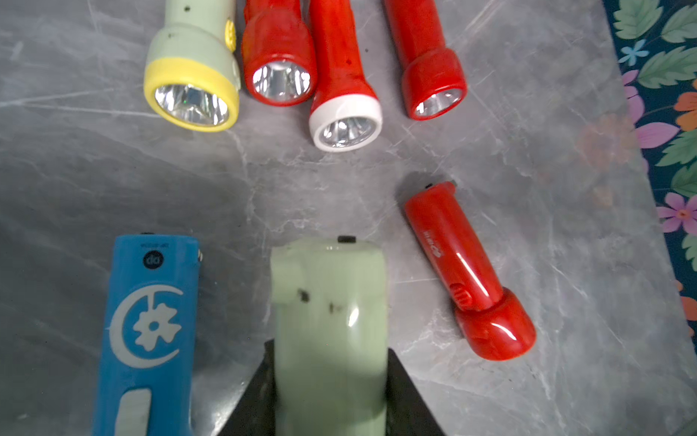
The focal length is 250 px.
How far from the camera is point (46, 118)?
123 millimetres

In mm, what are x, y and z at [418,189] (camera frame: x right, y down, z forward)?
(58, -23, 214)

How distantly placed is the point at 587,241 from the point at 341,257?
35.4cm

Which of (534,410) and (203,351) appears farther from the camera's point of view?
(534,410)

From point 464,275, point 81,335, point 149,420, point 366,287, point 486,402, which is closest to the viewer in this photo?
point 366,287

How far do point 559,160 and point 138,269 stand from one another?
15.58 inches

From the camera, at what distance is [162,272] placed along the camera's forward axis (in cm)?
10.8

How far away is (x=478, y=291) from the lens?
0.579 ft

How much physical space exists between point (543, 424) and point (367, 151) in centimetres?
27.1

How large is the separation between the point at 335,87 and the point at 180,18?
0.08 metres

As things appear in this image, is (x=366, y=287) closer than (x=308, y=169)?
Yes

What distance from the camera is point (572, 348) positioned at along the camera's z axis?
260 mm

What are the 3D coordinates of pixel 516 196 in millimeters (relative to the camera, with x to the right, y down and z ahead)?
(169, -20, 262)

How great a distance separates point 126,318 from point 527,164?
1.136ft

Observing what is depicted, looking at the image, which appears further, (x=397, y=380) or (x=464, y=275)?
(x=464, y=275)

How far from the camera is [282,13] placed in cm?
14.3

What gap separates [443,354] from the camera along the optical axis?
7.79 inches

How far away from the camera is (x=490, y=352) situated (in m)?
0.18

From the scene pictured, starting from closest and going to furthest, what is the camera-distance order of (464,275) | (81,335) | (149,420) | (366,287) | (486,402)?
(366,287) < (149,420) < (81,335) < (464,275) < (486,402)

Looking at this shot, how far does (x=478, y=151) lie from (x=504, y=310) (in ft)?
0.47

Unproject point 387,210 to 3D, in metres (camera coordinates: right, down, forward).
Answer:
(0.029, -0.005, 0.198)

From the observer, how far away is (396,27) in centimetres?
20.7

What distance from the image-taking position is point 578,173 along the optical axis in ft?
1.02
